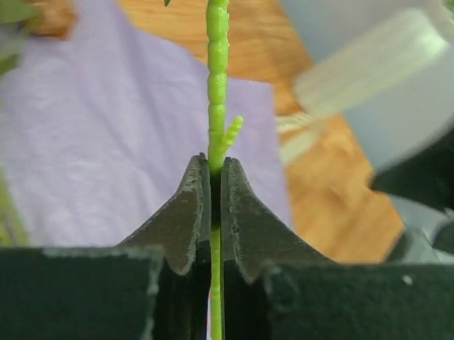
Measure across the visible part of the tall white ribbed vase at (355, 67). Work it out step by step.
Real size ≈ 8.3 cm
Opposite edges: (342, 48), (375, 95)
Size in the image = √((375 - 342)² + (95 - 48)²) = 57 px
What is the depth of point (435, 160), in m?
0.324
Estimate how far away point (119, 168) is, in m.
0.381
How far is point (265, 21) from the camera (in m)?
0.725
